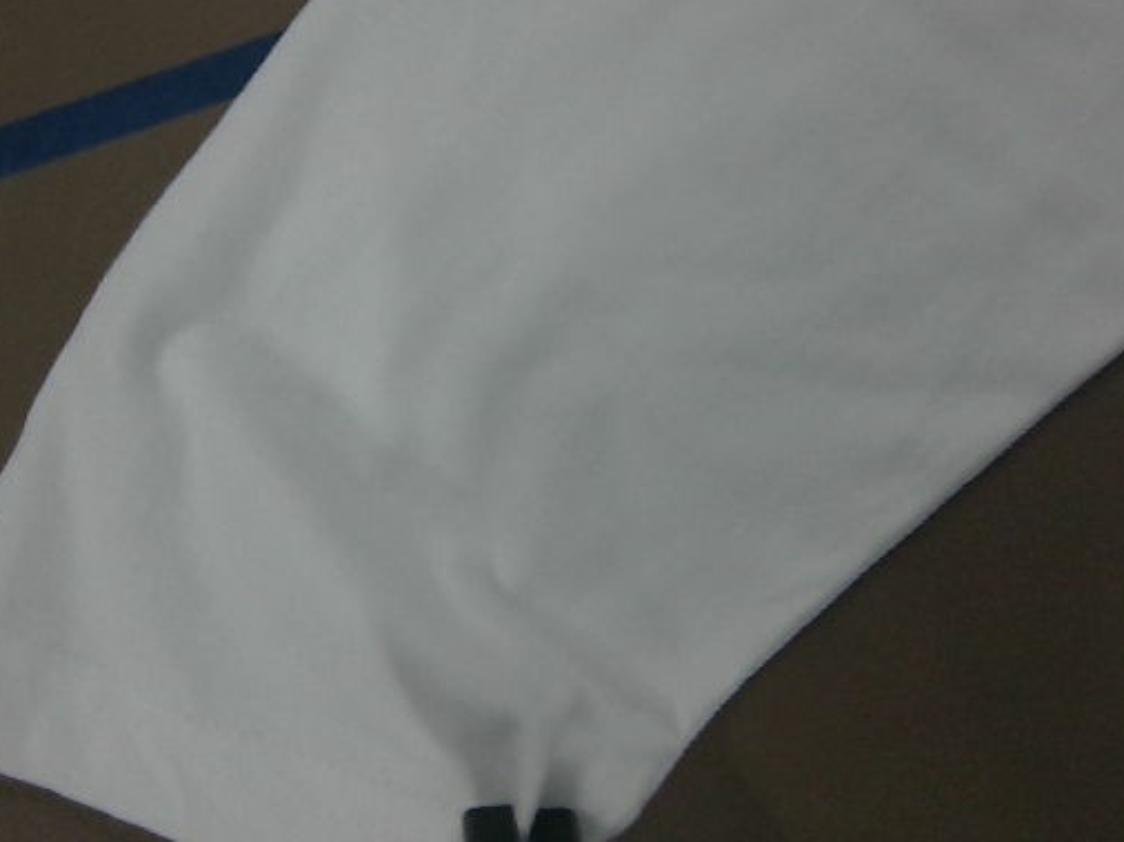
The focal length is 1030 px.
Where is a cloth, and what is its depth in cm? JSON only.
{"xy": [680, 198], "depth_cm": 19.4}
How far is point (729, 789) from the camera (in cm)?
17.7
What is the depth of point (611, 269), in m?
0.191
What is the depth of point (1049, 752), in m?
0.178
